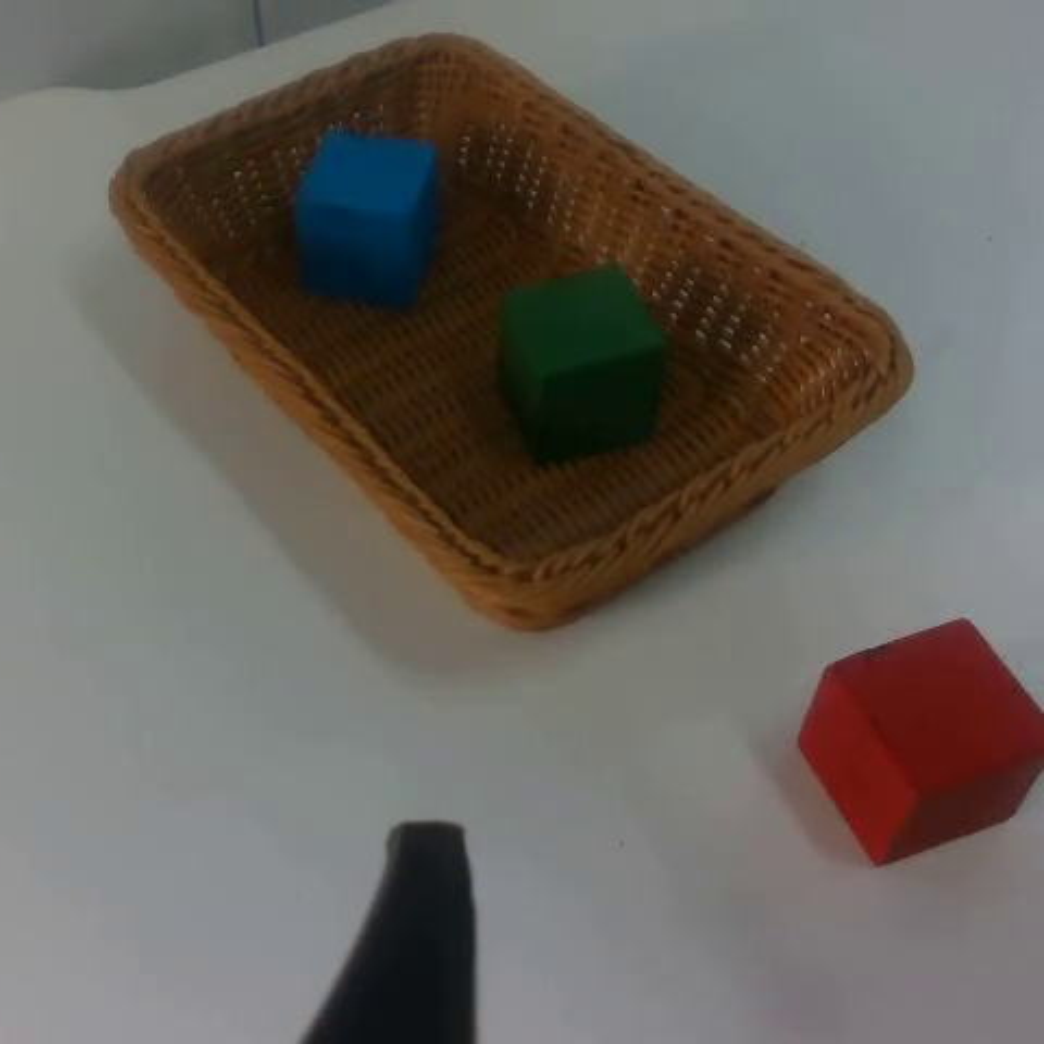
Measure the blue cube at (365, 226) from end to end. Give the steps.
Physical span ≈ 6.7 cm
Edge pixels: (357, 298), (375, 138)
Span in the image = √((375 - 357)² + (298 - 138)²) = 161 px
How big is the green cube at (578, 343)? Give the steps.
Physical span ≈ 6.8 cm
Edge pixels: (561, 280), (608, 452)
Span in the image = √((608 - 561)² + (452 - 280)²) = 178 px
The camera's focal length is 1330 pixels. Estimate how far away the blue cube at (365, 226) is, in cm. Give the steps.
Depth = focal length · physical span / span in the image = 1330 · 6.7 / 161 = 55.3 cm
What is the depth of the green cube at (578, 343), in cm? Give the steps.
Depth = focal length · physical span / span in the image = 1330 · 6.8 / 178 = 50.8 cm
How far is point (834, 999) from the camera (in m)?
0.393
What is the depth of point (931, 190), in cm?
63.0
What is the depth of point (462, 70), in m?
0.609
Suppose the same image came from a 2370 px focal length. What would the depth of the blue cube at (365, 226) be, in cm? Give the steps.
Depth = focal length · physical span / span in the image = 2370 · 6.7 / 161 = 98.6 cm
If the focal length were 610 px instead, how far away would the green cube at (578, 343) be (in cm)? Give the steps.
Depth = focal length · physical span / span in the image = 610 · 6.8 / 178 = 23.3 cm
